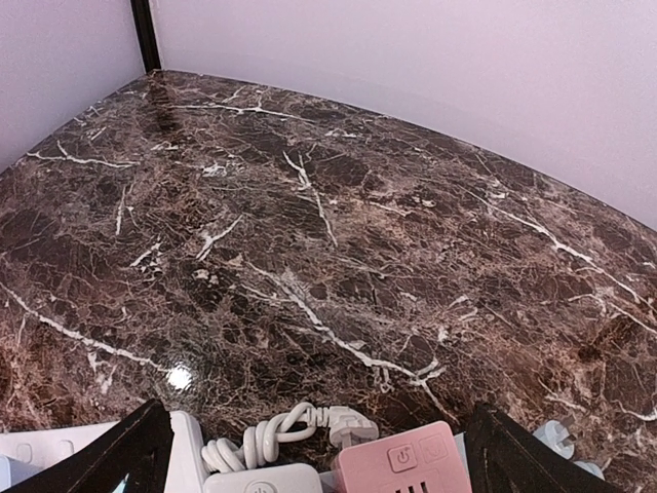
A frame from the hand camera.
(1) If an object sitting exactly at the photo's centre swapped places with the white power strip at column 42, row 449, which way would the white power strip move, left or right?
A: right B: left
Solution: A
(2) To move the white power strip toward the frame edge it is already nearest, should the wrist yaw left or right?
A: left B: right
Solution: B
